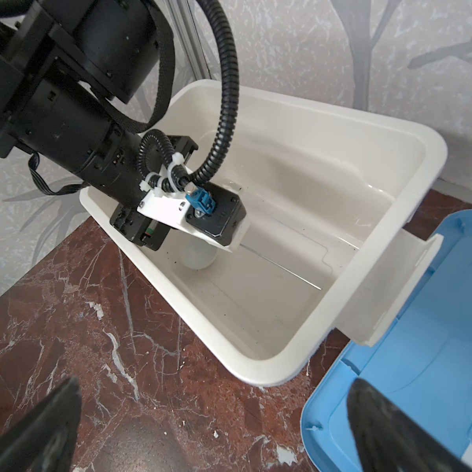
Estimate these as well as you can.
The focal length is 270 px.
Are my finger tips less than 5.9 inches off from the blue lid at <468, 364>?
no
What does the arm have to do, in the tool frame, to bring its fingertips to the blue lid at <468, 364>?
10.1 inches right, 5.3 inches down, 4.6 inches forward
